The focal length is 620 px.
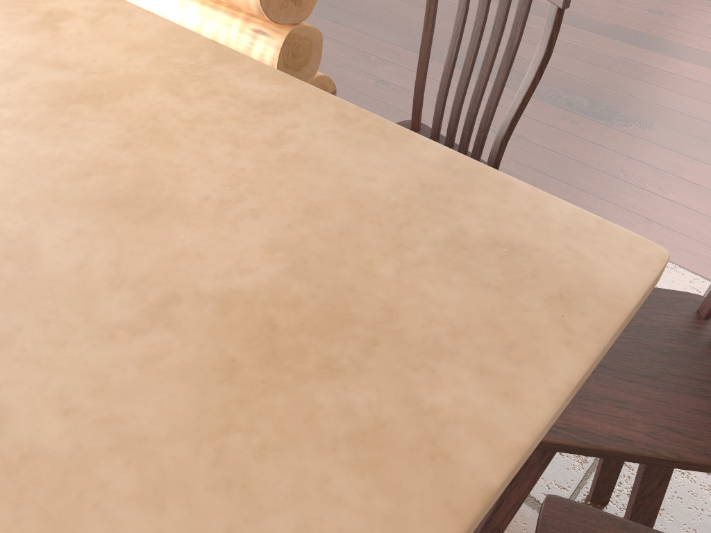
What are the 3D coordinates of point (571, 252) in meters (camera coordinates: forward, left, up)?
(0.75, -0.26, 0.02)

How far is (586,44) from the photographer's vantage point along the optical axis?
386 cm

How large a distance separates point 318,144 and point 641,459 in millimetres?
723

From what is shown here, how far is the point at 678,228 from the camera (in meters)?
2.64

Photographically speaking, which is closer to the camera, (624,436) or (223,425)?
(223,425)

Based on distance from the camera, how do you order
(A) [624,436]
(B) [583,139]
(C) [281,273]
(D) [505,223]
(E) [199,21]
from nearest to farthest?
(C) [281,273], (D) [505,223], (A) [624,436], (B) [583,139], (E) [199,21]

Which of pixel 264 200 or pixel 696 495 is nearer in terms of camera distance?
pixel 264 200

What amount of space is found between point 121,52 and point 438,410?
92cm

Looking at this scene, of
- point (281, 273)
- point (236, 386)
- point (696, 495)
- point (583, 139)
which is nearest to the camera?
point (236, 386)

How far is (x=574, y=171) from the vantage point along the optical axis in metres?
2.94

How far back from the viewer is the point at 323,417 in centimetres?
60

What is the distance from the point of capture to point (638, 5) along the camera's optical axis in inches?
167

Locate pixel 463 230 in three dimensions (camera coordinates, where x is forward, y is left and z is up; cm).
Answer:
(78, -14, 5)

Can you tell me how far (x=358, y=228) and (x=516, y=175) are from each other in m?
2.30

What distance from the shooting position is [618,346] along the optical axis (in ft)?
3.77

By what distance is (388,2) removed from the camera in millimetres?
4349

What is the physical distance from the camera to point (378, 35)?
13.1 ft

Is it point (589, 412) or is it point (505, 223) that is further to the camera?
point (589, 412)

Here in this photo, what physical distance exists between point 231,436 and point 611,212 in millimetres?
2513

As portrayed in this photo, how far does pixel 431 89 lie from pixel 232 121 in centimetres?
272

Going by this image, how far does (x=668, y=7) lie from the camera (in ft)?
13.8

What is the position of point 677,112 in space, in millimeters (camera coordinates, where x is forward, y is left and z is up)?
(3287, -1718, 821)

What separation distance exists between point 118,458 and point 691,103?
362 centimetres
